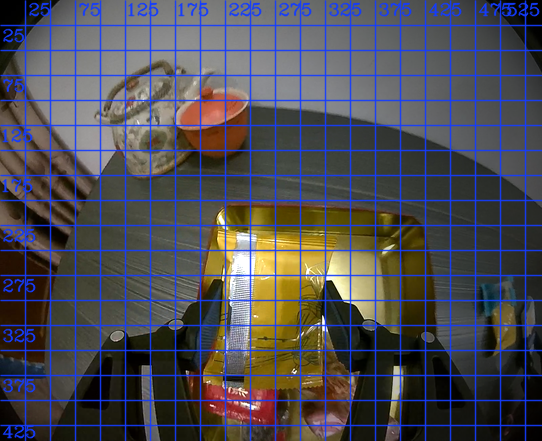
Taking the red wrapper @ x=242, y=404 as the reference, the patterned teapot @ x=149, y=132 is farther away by 9 centimetres.
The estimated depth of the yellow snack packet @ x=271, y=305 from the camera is 10 centimetres.
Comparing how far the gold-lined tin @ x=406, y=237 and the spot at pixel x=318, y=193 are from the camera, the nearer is the gold-lined tin @ x=406, y=237.
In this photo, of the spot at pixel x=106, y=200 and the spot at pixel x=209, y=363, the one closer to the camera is the spot at pixel x=209, y=363.
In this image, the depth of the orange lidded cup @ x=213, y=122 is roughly 19 centimetres.
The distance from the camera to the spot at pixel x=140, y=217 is 23 centimetres.
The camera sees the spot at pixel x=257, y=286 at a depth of 10 centimetres.
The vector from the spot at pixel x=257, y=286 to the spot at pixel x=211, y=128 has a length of 17 centimetres.
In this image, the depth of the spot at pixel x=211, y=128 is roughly 19 centimetres.
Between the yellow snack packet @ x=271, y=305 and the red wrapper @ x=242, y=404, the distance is 9 centimetres.
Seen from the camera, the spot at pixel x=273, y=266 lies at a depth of 11 centimetres.
